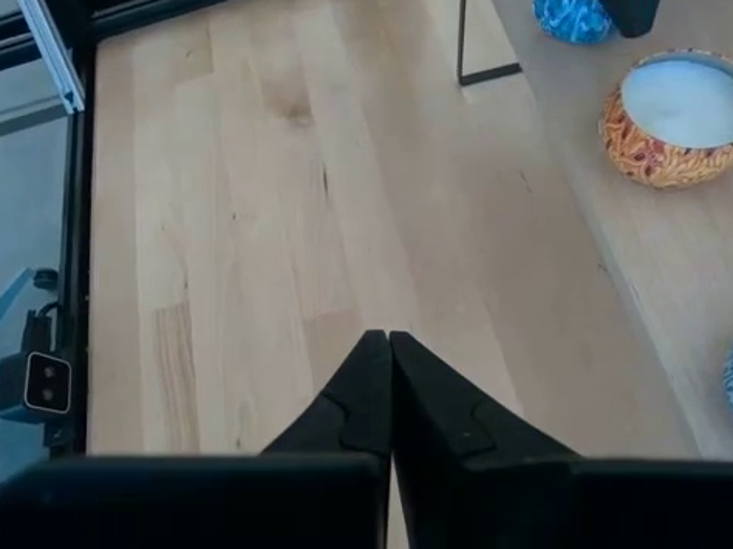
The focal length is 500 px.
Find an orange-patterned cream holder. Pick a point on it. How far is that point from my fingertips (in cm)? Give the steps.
Where the fingertips would meet: at (392, 354), depth ≈ 10.9 cm
Orange-patterned cream holder: at (684, 109), depth ≈ 22.2 cm
Ahead = object depth - fingertip depth = 22.2 - 10.9 = 11.3 cm
Right of the fingertips ≈ 14.1 cm
Down from the fingertips ≈ -9.0 cm
Straight-line distance = √(ahead² + right² + down²) = √(11.3² + 14.1² + (-9.0)²) = 20.2 cm
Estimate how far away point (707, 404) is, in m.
0.20
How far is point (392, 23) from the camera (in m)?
0.52
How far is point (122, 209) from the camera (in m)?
0.48
